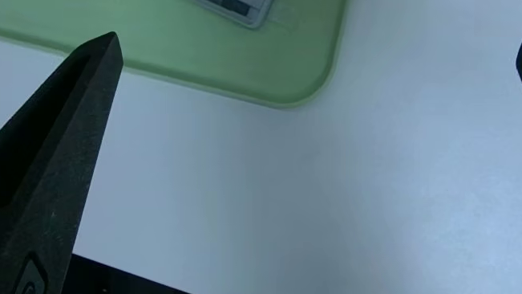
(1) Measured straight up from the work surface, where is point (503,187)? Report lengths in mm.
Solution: 0 mm.
